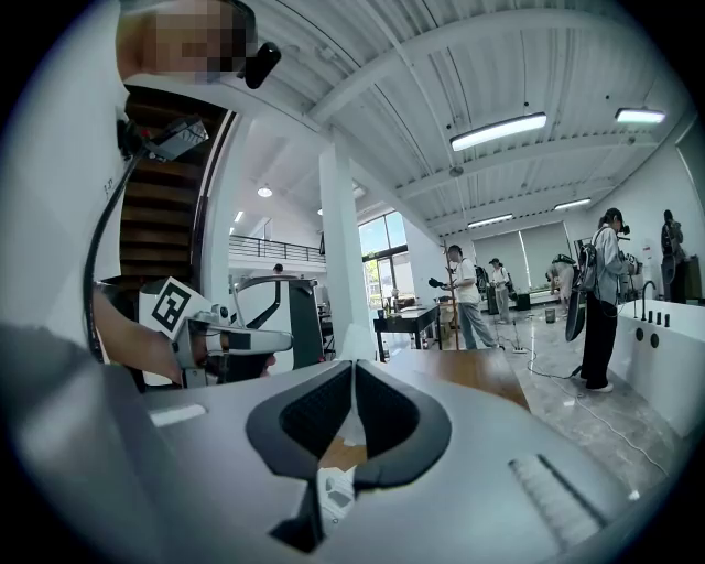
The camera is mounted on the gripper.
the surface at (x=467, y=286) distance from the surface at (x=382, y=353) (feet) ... 5
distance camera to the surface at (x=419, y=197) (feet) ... 10
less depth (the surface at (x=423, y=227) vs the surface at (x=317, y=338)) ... surface at (x=317, y=338)
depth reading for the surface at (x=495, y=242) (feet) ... 12
